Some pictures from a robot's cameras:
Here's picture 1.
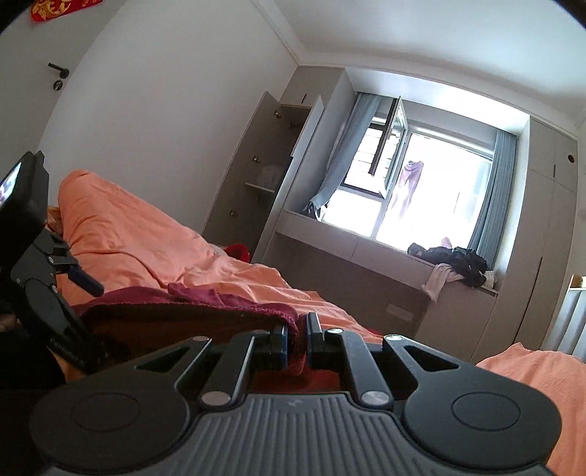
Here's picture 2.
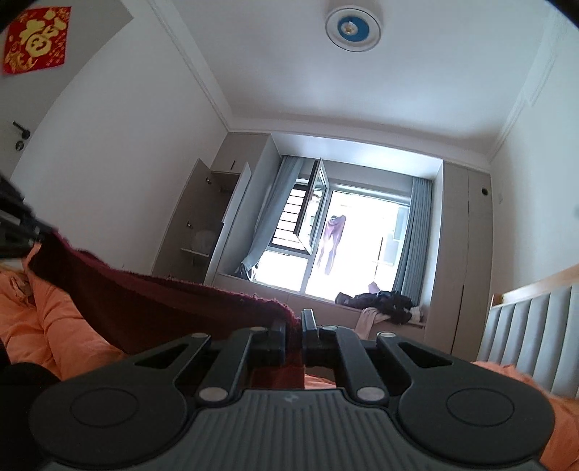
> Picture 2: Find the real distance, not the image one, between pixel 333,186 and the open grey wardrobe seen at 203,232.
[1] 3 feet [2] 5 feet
2
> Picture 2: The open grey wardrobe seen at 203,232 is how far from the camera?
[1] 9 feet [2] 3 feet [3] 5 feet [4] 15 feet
1
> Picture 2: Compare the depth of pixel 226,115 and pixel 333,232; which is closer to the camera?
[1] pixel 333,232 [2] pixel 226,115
2
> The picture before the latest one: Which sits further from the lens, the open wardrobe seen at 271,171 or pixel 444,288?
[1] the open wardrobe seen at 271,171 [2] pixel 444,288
1
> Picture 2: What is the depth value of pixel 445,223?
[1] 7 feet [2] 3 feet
1
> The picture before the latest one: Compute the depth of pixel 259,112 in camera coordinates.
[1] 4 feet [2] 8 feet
2
